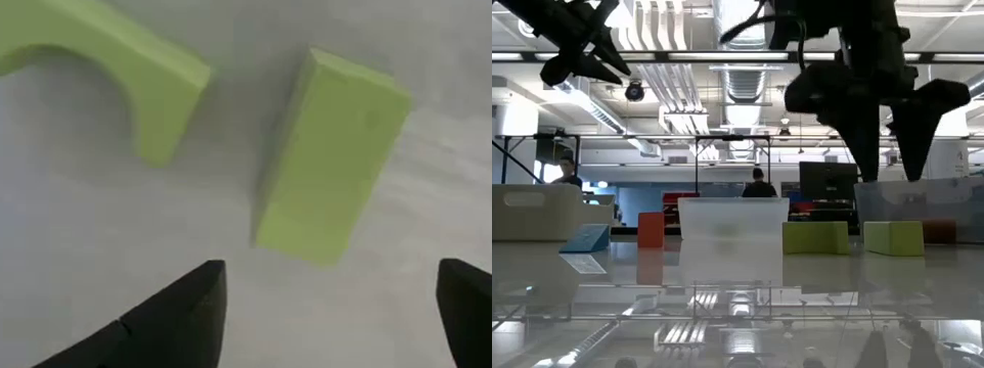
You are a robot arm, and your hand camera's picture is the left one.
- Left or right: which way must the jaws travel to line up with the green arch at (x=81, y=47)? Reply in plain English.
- The answer is left.
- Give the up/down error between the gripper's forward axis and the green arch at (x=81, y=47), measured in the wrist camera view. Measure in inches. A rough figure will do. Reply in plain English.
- Target offset 2 inches up.
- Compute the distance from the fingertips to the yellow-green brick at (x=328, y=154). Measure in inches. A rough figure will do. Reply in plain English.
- roughly 2 inches
